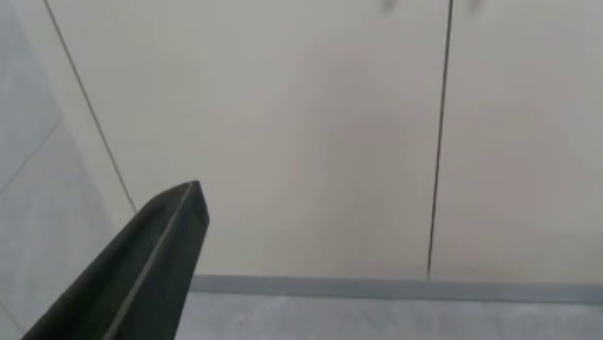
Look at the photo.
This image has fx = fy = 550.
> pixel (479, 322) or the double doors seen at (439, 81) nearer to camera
The double doors seen at (439, 81).
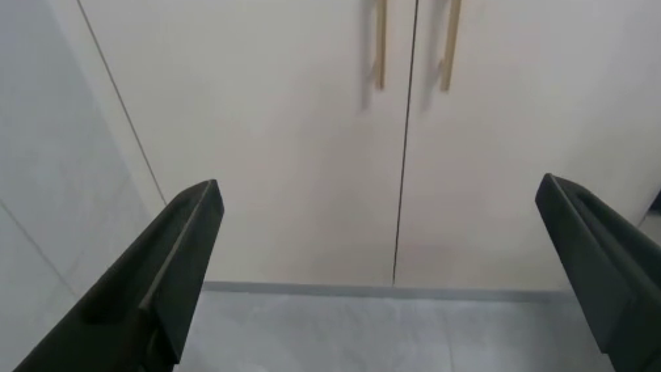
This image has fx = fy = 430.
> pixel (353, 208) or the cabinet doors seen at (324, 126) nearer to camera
The cabinet doors seen at (324, 126).
